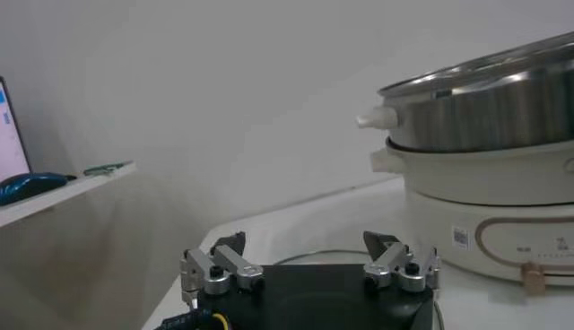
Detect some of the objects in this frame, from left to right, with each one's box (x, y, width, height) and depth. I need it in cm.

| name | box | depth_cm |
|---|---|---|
| blue computer mouse | [0, 173, 74, 32] | 46.8 |
| white electric steamer pot | [357, 33, 217, 258] | 26.5 |

